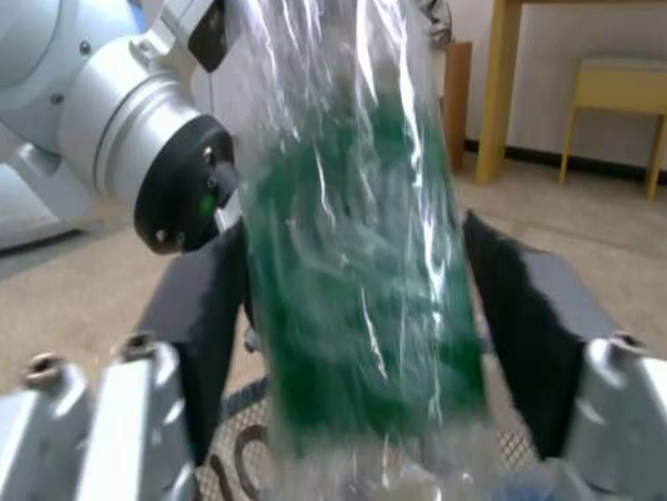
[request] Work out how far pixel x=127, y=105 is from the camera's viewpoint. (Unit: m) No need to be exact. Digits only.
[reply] 0.23
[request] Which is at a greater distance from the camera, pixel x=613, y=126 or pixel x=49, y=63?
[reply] pixel x=613, y=126
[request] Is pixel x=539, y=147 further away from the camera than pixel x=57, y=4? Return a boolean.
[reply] true
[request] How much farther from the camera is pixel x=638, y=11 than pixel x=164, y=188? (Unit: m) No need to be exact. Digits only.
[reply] 1.63
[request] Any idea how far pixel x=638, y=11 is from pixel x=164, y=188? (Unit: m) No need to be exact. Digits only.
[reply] 2.27
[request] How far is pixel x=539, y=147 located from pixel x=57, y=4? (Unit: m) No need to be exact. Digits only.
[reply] 2.31
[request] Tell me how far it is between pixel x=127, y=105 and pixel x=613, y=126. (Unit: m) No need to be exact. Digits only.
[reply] 2.26
